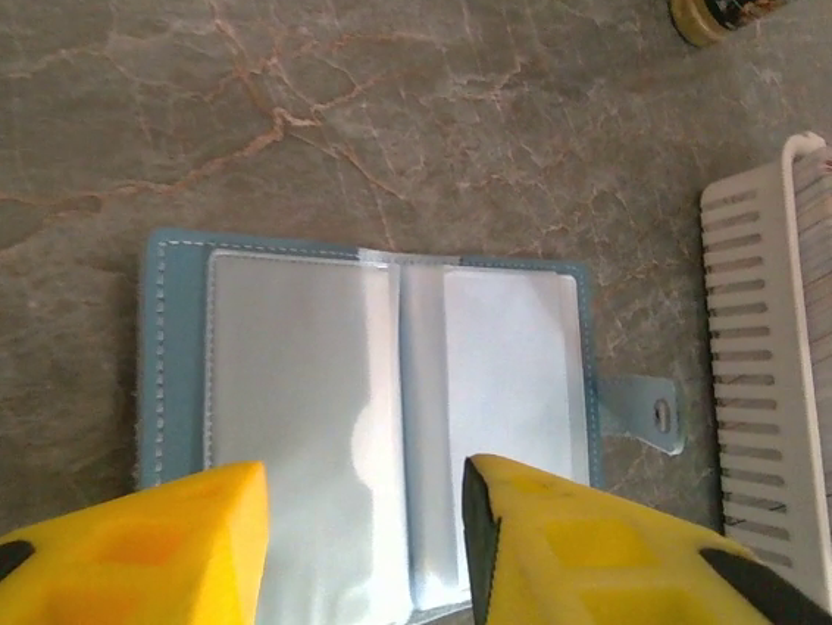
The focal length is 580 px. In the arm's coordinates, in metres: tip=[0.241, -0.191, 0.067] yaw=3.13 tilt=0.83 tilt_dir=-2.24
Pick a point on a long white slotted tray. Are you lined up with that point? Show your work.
Long white slotted tray: pixel (765, 393)
Going straight down, the gripper lands at: (245, 454)
Offset right in the picture ≈ 0.209 m
Offset up in the picture ≈ 0.009 m
Picture right, in the arm's axes = (cos(yaw), sin(yaw)) = (cos(3.13), sin(3.13)) = (-1.000, 0.012)
Picture up, in the arm's axes = (-sin(yaw), cos(yaw)) = (-0.012, -1.000)
Move = offset right * picture right + offset up * picture up = 0.209 * (-1.000, 0.012) + 0.009 * (-0.012, -1.000) = (-0.209, -0.006) m
New position = tip + move = (0.241, -0.191) + (-0.209, -0.006) = (0.032, -0.197) m
Distance to move = sqrt((-0.209)^2 + (-0.006)^2) = 0.209 m
Lined up (within 0.02 m)? 0.209 >= 0.02, so no
